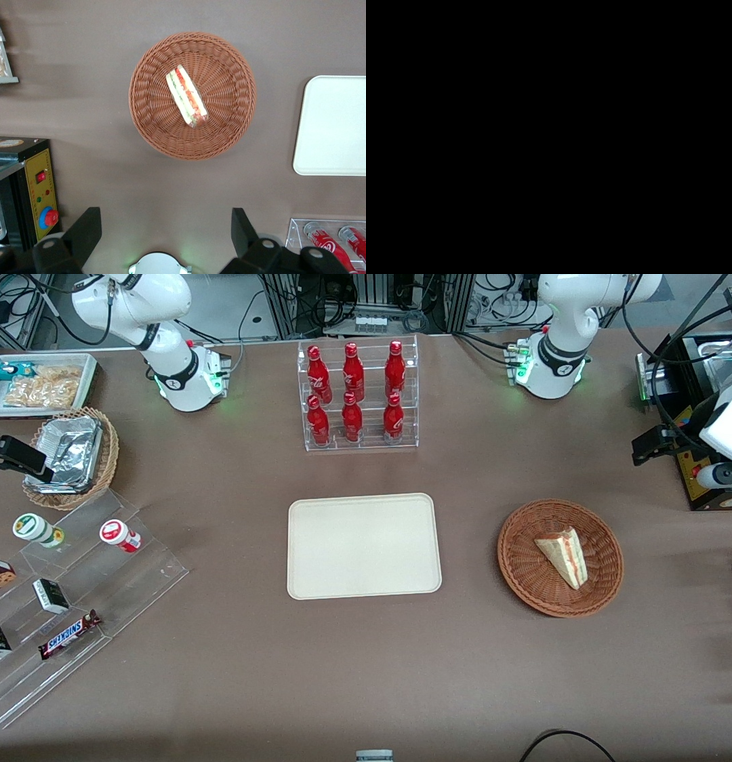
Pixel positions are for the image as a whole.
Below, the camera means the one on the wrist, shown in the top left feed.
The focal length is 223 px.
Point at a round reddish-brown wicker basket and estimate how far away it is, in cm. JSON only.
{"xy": [229, 103], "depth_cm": 54.9}
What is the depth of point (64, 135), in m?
0.594
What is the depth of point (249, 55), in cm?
52.9
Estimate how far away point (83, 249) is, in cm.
12.1
